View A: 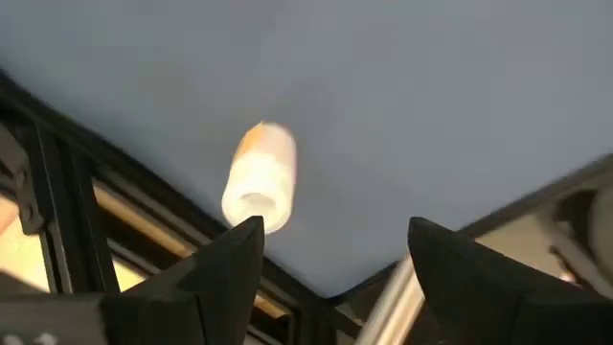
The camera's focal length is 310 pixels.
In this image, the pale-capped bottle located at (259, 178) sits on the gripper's left.
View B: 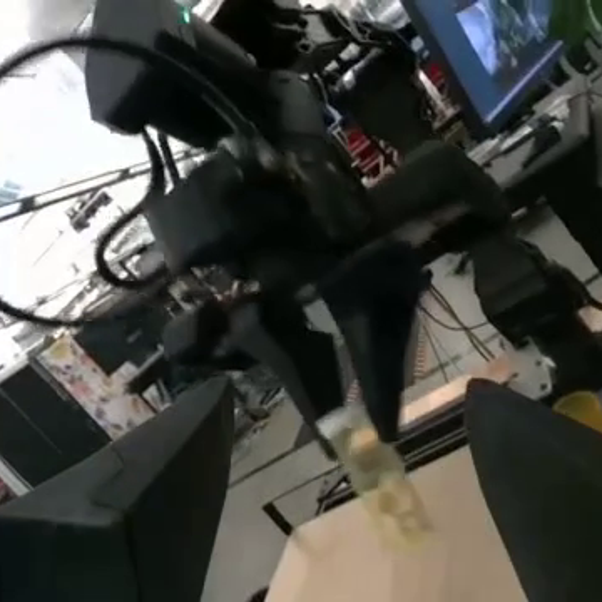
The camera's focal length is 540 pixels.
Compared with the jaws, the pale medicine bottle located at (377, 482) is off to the right.
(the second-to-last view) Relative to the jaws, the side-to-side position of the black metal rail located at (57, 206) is 0.14 metres to the left.
